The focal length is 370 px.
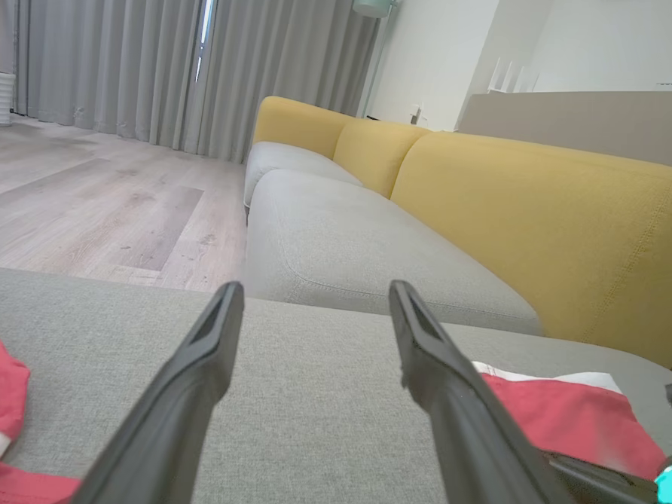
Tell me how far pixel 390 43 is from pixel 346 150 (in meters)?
1.183

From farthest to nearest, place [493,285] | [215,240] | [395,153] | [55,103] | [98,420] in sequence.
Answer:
[55,103] → [395,153] → [215,240] → [493,285] → [98,420]

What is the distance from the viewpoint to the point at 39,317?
27.8 cm

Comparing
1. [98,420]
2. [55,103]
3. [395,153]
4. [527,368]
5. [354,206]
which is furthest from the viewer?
[55,103]

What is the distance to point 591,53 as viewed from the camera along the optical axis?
1.544m

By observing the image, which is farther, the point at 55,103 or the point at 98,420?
the point at 55,103

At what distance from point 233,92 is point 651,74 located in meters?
2.902

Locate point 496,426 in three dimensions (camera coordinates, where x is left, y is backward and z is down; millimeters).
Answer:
(-30, -68, 32)

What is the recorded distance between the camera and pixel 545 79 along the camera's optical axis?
5.753ft

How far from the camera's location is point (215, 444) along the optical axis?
0.693 ft

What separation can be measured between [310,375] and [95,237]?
4.134 feet

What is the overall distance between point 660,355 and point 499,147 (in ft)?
2.222

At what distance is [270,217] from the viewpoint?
935 mm

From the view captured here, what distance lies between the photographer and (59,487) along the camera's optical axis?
0.159 metres

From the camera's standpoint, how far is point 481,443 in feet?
0.216

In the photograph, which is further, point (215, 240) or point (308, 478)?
point (215, 240)

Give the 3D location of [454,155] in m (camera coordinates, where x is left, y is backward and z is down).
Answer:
(-0.409, -1.309, -0.332)

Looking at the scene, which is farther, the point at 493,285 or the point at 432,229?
the point at 432,229

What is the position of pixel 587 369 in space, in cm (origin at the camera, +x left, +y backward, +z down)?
(-32.0, -47.5, 15.0)

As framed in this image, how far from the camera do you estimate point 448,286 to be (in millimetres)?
715

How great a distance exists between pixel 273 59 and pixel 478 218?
2841 millimetres

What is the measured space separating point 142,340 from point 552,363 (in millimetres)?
461

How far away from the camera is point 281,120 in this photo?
2648mm
